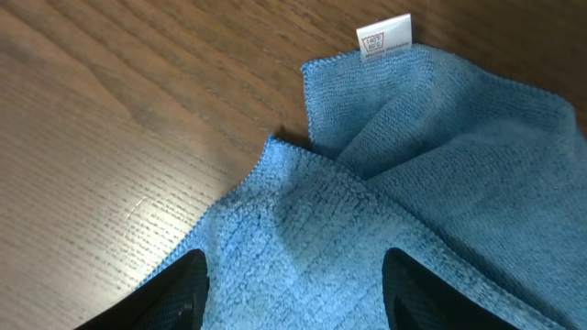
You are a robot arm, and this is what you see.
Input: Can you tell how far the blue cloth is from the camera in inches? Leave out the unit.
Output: 5
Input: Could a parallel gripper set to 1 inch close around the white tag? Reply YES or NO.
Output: YES.
